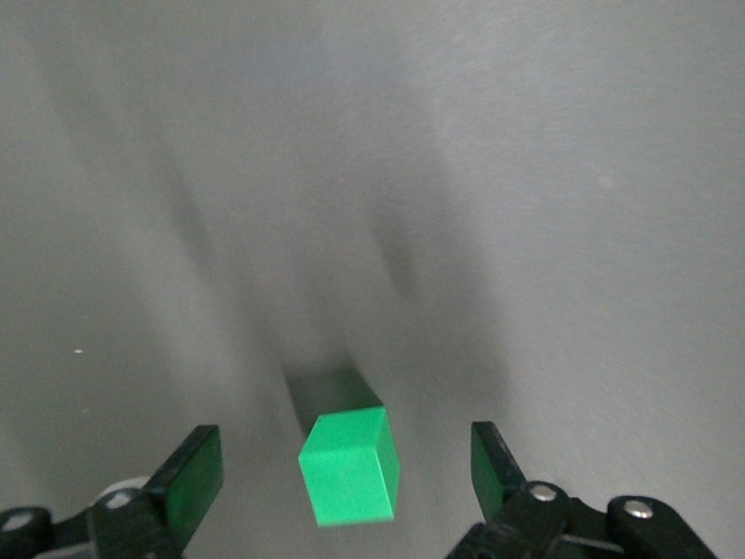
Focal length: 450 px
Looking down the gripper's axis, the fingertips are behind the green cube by 23 millimetres.
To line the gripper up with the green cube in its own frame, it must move 13 millimetres down.
